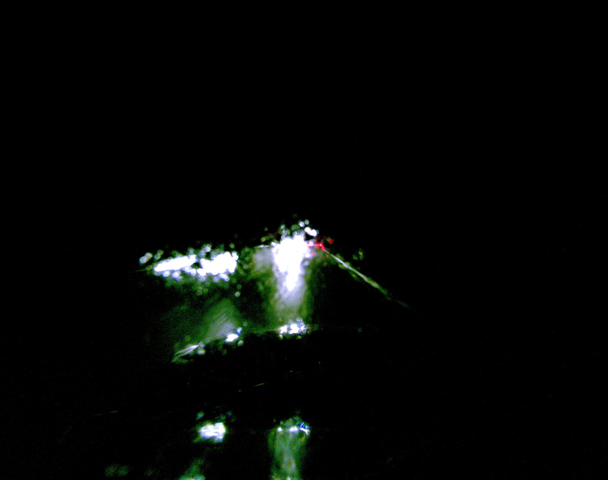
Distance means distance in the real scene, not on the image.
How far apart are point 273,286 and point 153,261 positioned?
603cm

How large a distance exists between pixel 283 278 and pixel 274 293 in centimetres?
258

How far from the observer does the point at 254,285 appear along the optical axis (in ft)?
25.5

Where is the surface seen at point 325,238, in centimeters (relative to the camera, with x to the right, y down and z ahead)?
(212, -1, 2731)

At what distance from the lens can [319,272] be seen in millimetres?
10776

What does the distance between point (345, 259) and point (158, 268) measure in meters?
10.6

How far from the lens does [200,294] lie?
24.9 feet

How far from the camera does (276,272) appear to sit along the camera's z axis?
1064 centimetres

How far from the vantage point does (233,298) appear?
606cm

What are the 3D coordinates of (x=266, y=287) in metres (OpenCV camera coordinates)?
(-1.39, 1.60, 7.51)

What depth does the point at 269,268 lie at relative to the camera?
12.5 m

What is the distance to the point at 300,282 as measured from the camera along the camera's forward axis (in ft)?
26.4

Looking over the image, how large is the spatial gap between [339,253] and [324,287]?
14.0m

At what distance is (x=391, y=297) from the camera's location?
5986mm

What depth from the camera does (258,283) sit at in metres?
8.02

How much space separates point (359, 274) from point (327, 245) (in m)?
17.5

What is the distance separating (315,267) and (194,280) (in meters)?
6.55

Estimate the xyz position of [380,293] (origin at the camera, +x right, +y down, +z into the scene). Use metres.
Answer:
(2.05, 1.54, 6.45)
